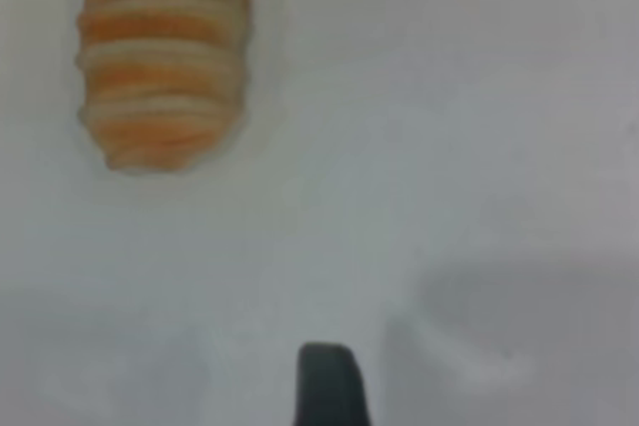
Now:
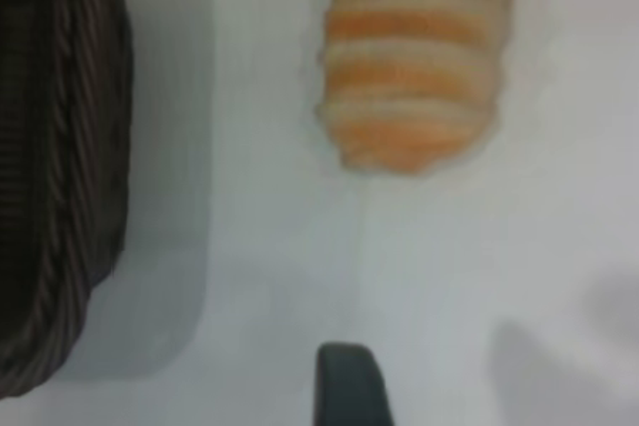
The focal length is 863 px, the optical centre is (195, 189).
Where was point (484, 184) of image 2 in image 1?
[242, 173]
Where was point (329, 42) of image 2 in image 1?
[84, 45]
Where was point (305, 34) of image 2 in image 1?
[63, 39]
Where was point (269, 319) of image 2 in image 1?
[51, 326]
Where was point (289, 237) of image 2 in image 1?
[64, 241]
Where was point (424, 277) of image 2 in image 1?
[196, 266]
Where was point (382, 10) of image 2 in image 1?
[130, 12]
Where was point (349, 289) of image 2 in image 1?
[126, 287]
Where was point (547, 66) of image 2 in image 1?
[287, 58]
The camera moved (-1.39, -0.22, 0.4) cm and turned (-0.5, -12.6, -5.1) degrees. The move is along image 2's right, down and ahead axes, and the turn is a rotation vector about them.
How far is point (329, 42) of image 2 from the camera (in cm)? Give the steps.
In image 1: (84, 45)
Lens distortion: small
Corrected for the turn = (84, 45) rotated by (0.5, 12.6, 5.1) degrees = (288, 37)
Disparity in x = 288 - 329 = -41 px
Pixels from centre = 288 - 195 = 93 px
Depth = (focal length · move right - pixels from centre · move ahead) / disparity = (863 · (-1.39) - 93 · 0.4) / (-41) = (-1199.57 - 37.2) / (-41) = -1236.77 / (-41) = 30.2 cm
